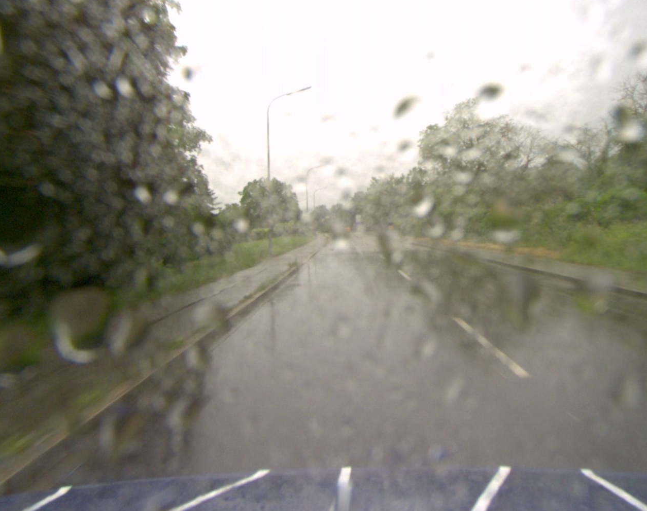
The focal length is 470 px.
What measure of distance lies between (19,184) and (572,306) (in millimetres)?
21710

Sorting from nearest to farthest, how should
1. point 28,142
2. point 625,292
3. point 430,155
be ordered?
point 28,142 < point 625,292 < point 430,155

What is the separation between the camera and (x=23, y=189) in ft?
18.9

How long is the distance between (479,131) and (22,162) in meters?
71.5

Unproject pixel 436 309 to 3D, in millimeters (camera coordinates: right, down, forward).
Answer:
(2277, 1059, 9282)

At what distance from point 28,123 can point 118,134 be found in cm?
95

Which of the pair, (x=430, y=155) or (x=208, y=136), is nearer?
(x=208, y=136)

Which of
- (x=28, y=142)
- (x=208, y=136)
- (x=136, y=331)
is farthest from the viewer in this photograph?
(x=208, y=136)

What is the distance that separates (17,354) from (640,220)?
19.9 meters

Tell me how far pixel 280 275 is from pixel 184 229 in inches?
199

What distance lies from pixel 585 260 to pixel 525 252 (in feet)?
17.2

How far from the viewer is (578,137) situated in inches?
2876

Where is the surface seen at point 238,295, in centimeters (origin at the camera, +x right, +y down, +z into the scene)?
(-196, 92, 1121)

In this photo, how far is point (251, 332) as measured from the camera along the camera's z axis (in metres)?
7.84

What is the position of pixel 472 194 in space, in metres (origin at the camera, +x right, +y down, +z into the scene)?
(14.23, -5.79, 43.41)

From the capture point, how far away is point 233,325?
819 cm

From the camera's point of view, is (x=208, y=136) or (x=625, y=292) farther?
(x=208, y=136)

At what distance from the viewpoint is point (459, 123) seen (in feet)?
232

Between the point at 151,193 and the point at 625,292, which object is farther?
the point at 625,292

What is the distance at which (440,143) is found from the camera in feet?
234

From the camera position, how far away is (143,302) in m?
9.43

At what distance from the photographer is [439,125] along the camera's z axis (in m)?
72.1

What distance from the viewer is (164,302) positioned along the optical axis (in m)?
10.2
